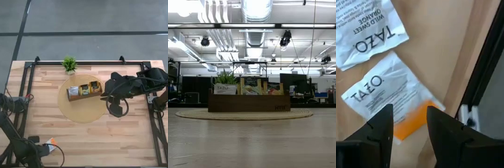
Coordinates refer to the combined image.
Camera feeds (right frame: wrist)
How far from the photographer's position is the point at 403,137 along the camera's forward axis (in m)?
0.165

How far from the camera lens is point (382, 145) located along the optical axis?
2.55 inches

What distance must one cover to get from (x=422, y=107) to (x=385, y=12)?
0.093 m

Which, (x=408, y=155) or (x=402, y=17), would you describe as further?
(x=408, y=155)

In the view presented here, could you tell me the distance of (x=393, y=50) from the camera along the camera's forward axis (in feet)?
0.414

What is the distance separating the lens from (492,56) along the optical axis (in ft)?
0.487

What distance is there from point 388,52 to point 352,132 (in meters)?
0.094

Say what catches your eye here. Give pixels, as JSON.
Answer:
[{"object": "crumpled white-and-orange paper tea sachet", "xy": [389, 101]}]

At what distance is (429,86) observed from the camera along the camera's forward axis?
0.148m

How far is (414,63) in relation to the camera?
0.136 meters

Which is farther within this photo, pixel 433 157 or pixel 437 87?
pixel 433 157

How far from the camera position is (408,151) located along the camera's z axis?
177mm

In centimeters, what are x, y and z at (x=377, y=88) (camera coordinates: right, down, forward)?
(-3.9, 0.4, 13.3)

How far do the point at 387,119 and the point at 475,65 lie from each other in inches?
4.19

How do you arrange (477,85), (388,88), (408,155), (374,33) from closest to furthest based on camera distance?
(374,33) < (388,88) < (477,85) < (408,155)

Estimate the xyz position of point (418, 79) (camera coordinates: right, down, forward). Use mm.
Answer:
(-2, -4, 141)

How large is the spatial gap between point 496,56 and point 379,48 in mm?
107

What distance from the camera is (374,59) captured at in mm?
126
